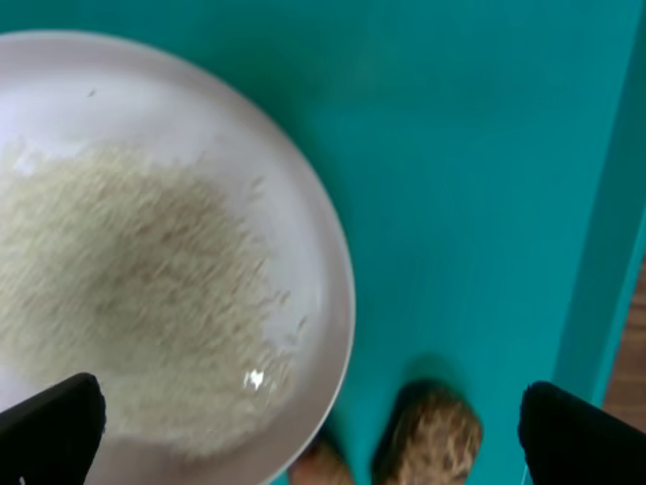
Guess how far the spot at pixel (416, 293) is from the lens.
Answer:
7.2 in, roughly.
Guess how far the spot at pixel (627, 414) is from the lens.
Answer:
8.4 in, roughly.
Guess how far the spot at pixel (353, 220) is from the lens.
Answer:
6.9 in, roughly.
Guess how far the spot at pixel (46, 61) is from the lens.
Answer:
5.2 in, roughly.
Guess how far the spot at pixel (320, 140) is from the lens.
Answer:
6.5 in, roughly.
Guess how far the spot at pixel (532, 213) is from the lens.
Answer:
7.1 in, roughly.
